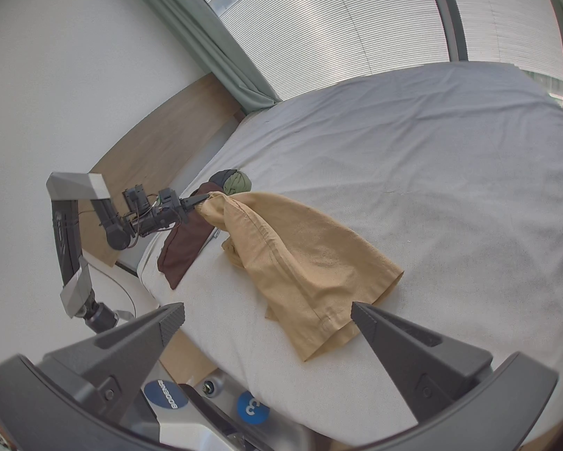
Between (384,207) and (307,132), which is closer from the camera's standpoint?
(384,207)

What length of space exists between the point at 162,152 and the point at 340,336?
3.906 ft

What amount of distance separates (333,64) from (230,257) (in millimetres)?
1325

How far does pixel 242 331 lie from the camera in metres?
0.347

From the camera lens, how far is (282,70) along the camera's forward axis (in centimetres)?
103.7

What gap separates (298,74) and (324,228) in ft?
4.234

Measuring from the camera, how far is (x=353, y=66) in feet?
2.912

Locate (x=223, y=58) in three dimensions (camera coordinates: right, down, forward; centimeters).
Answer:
(-38.9, -116.6, 92.3)

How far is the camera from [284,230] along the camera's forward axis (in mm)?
371

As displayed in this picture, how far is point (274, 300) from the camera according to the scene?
0.301 meters

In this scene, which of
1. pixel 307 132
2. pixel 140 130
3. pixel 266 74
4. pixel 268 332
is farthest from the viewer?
pixel 266 74

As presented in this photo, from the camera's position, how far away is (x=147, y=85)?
76.5cm

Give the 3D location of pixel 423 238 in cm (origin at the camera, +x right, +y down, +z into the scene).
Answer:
(25.4, 2.6, 27.6)

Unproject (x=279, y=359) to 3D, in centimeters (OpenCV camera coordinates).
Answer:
(0.0, 24.1, 28.4)

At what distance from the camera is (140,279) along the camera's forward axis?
2.388ft

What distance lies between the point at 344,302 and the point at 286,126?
2.704ft

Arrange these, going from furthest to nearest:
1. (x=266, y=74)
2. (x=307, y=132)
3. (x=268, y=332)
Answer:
1. (x=266, y=74)
2. (x=307, y=132)
3. (x=268, y=332)

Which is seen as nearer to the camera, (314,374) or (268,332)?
(314,374)

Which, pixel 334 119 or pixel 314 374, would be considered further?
pixel 334 119

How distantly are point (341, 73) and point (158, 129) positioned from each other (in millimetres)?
1248

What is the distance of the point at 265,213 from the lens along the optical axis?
408 mm

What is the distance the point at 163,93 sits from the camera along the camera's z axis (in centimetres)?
85.9

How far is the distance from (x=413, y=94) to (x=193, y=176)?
1.270 m
